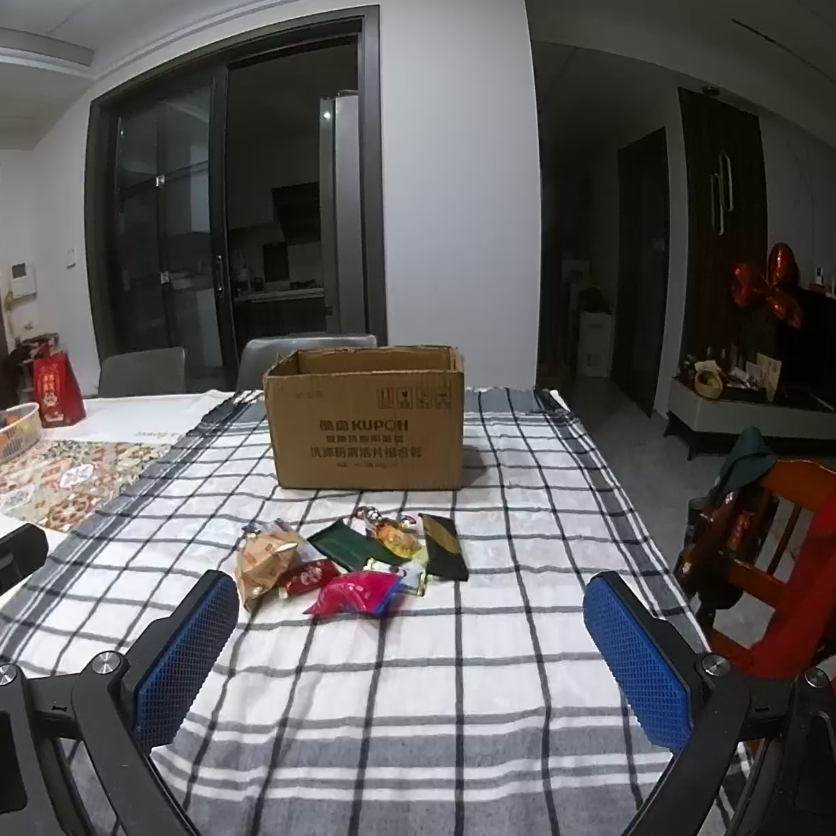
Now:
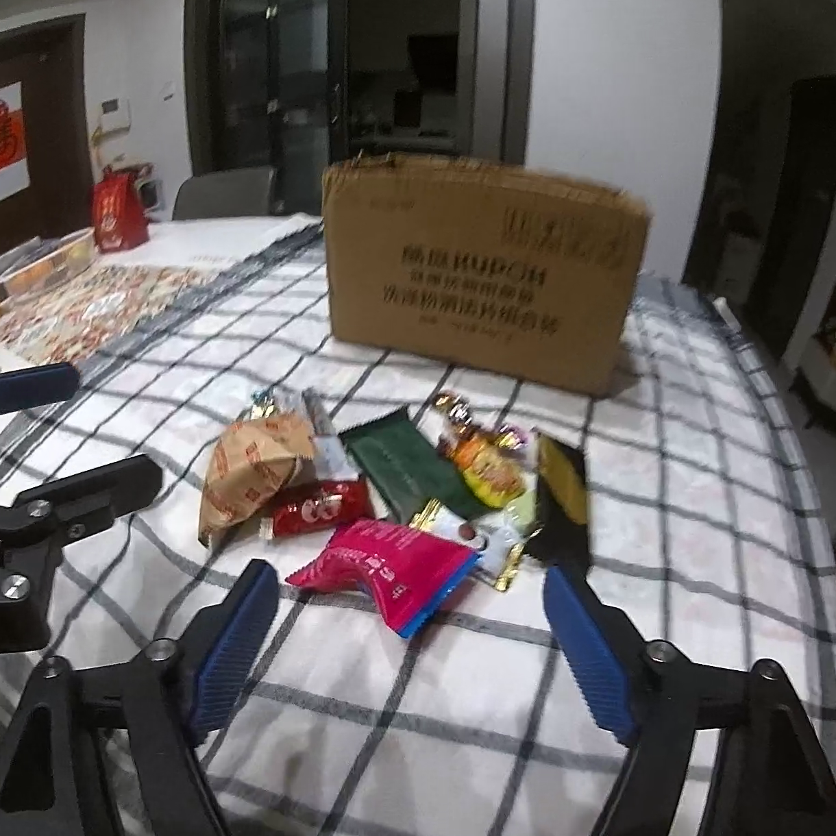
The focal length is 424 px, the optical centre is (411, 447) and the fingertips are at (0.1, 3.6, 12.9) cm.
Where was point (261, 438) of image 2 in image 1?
[272, 541]
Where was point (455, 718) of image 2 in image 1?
[415, 656]
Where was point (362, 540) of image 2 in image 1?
[340, 579]
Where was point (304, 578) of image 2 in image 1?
[315, 609]
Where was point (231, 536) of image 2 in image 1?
[262, 601]
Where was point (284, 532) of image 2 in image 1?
[293, 593]
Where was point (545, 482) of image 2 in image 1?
[432, 538]
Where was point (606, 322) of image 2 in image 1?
[450, 442]
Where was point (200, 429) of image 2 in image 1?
[211, 554]
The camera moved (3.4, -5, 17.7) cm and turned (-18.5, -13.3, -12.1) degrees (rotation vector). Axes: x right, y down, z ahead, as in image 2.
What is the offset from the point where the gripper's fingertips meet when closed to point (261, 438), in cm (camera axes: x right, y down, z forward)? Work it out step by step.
Same point in image 1: (272, 541)
Lens distortion: too large to triangulate
Depth by eye ≈ 19.9 cm
Right of the camera ≈ -7.4 cm
Down from the camera ≈ -0.4 cm
Offset = (right, down, depth) - fingertips = (-7.4, -0.4, 19.9) - (0.1, 3.6, 12.9) = (-7.5, -4.0, 7.0) cm
Would the fingertips close on that exact spot? no
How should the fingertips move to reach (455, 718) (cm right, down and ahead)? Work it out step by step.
Same point in image 1: (415, 656)
Lens distortion: too large to triangulate
Depth by eye ≈ 15.0 cm
Right of the camera ≈ 1.8 cm
Down from the camera ≈ 11.3 cm
Offset = (right, down, depth) - fingertips = (1.8, 11.3, 15.0) - (0.1, 3.6, 12.9) = (1.7, 7.7, 2.1) cm
Would the fingertips close on that exact spot? no
